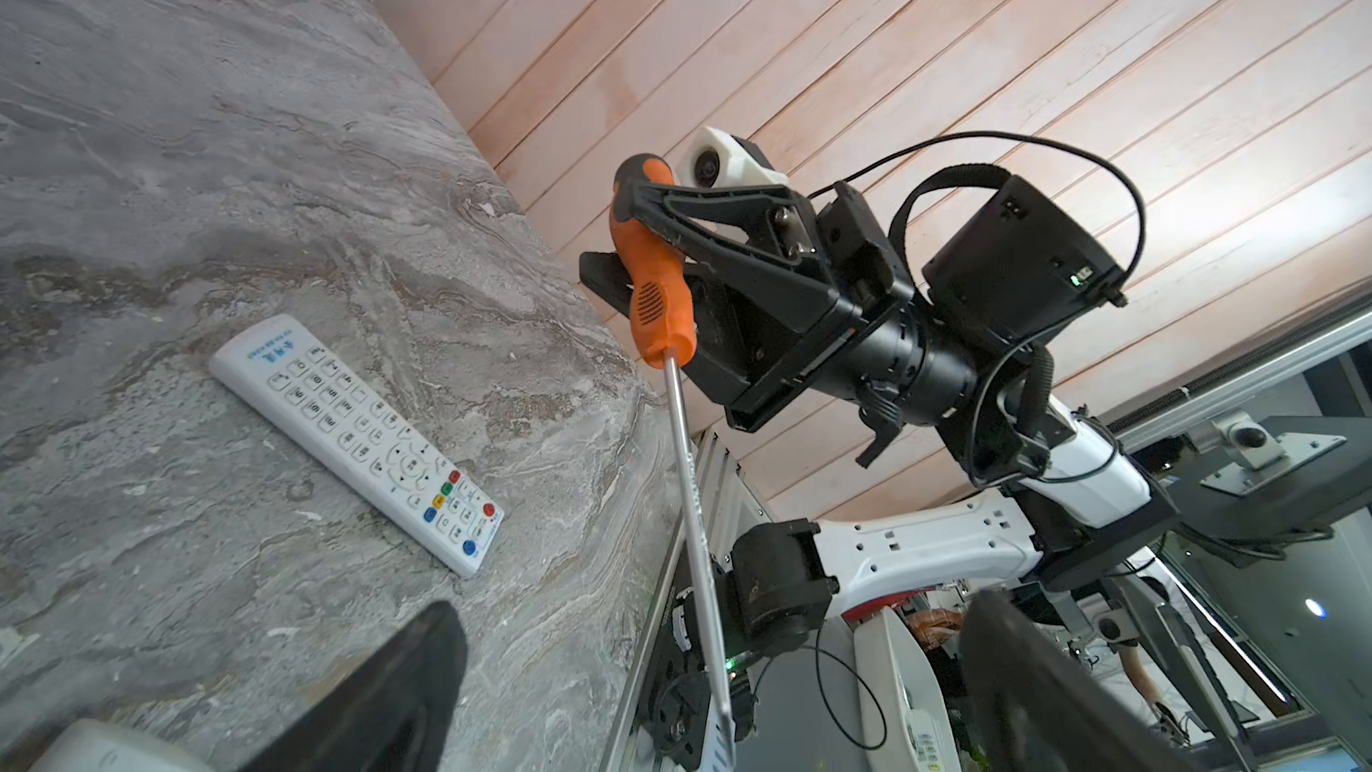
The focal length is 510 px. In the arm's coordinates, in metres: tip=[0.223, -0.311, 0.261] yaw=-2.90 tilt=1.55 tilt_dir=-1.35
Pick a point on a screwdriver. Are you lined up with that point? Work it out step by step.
Screwdriver: pixel (657, 305)
Spot straight below the gripper: below the image
Offset right in the image ≈ -0.024 m
Offset up in the image ≈ 0.095 m
Image right, in the arm's axes = (cos(yaw), sin(yaw)) = (cos(-2.90), sin(-2.90)) = (-0.971, -0.239)
Image up, in the arm's axes = (-sin(yaw), cos(yaw)) = (0.239, -0.971)
Move = offset right · image right + offset up · image up = -0.024 · (-0.971, -0.239) + 0.095 · (0.239, -0.971) = (0.046, -0.087) m
Target = tip + move = (0.223, -0.311) + (0.046, -0.087) = (0.269, -0.398) m
Distance to move = √(0.046² + (-0.087)²) = 0.098 m
Lined up (within 0.02 m)? 0.098 ≥ 0.02, so no
